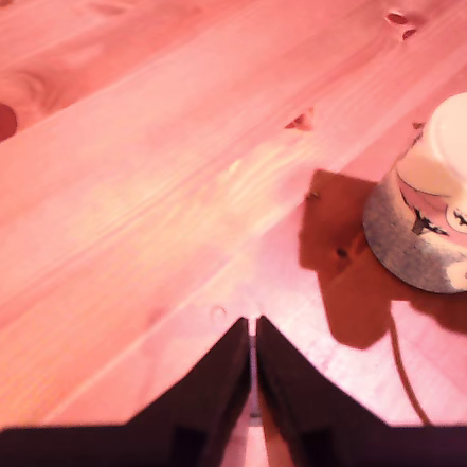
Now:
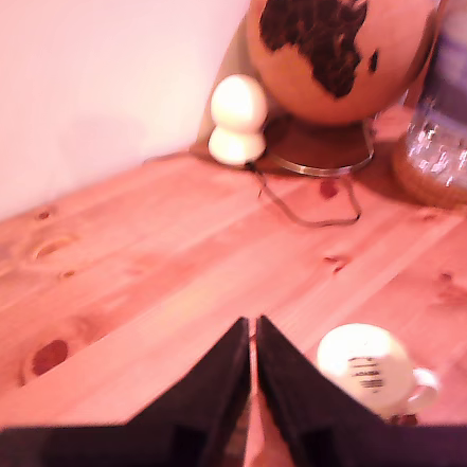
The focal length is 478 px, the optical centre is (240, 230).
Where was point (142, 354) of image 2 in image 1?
[136, 134]
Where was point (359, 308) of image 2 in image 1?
[441, 88]
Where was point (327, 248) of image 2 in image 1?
[393, 2]
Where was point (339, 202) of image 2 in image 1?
out of view
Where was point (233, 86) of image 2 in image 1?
out of view
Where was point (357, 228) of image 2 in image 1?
out of view
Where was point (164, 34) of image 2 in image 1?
out of view
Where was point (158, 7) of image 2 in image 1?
out of view
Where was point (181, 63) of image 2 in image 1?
out of view
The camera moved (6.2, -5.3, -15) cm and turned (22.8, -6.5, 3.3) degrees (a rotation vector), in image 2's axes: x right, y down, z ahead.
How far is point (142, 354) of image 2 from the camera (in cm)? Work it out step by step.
Match in image 1: (136, 134)
Lens distortion: small
Corrected for the turn = (136, 134) rotated by (-22.8, 6.5, -3.3) degrees = (192, 331)
Shift in x = 192 - 142 = 50 px
Pixels from centre = 192 - 240 = -48 px
Depth = (focal length * move right - pixels from centre * move ahead) / shift = (478 * 6.2 - (-48) * (-15)) / 50 = (2963.6 - 720) / 50 = 2243.6 / 50 = 44.9 cm
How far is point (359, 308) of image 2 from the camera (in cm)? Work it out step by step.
Match in image 1: (441, 88)
Lens distortion: small
Corrected for the turn = (441, 88) rotated by (-22.8, 6.5, -3.3) degrees = (495, 267)
Shift in x = 495 - 359 = 136 px
Pixels from centre = 495 - 240 = 255 px
Depth = (focal length * move right - pixels from centre * move ahead) / shift = (478 * 6.2 - 255 * (-15)) / 136 = (2963.6 - (-3825)) / 136 = 6788.6 / 136 = 49.9 cm
